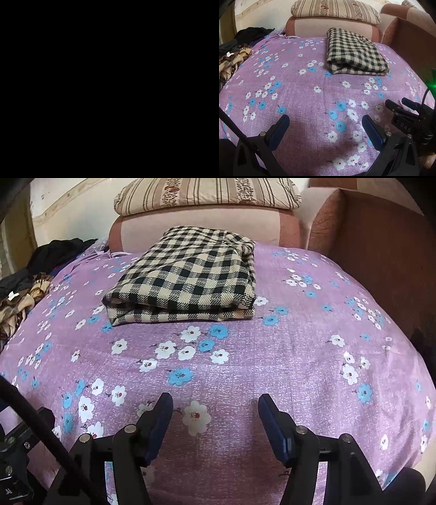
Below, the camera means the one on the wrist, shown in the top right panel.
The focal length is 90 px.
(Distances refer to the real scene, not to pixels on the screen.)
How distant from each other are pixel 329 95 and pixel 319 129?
3.09 inches

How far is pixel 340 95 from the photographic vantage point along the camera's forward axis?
7.65 inches

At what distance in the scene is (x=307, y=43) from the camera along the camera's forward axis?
17.12 inches

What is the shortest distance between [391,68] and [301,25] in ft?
2.15

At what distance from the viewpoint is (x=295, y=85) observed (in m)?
0.21

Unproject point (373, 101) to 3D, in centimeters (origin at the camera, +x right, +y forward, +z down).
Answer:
(11.3, 18.5, 3.2)

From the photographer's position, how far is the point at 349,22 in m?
0.51

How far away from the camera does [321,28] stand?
0.53 meters

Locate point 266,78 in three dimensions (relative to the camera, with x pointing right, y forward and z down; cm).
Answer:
(-19.7, 22.5, -3.1)

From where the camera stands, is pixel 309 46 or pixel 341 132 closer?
pixel 341 132

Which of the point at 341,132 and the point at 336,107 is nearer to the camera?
the point at 341,132

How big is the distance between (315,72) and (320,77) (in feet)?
0.09

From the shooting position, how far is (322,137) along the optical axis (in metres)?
0.13

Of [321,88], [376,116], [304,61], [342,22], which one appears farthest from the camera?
[342,22]

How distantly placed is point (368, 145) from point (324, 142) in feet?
0.28

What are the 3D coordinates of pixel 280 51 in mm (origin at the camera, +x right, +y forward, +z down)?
(-242, 363, -190)

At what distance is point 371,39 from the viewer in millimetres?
602

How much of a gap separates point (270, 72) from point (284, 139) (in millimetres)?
233

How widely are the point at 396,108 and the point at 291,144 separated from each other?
8.19 inches

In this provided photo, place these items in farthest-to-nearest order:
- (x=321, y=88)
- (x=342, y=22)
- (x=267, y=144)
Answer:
(x=342, y=22)
(x=321, y=88)
(x=267, y=144)

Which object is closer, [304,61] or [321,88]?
[321,88]

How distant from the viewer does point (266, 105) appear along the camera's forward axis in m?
0.16

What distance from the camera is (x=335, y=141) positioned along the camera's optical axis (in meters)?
0.13
